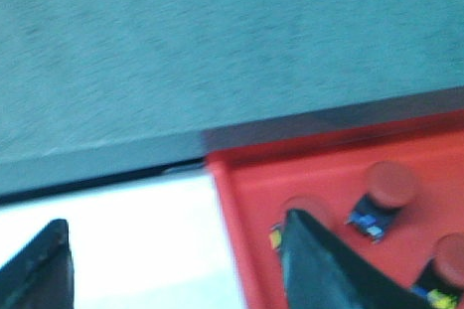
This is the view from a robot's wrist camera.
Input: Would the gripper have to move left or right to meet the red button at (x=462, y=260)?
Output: right
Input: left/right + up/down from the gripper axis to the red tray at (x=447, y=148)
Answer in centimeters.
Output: right: 25.6, then down: 11.8
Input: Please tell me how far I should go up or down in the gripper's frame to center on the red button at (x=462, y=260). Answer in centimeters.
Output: down: 12.3
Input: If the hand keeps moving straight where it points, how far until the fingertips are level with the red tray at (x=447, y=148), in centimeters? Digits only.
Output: 32.0
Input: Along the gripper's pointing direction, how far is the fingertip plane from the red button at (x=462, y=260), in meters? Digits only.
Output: 0.158
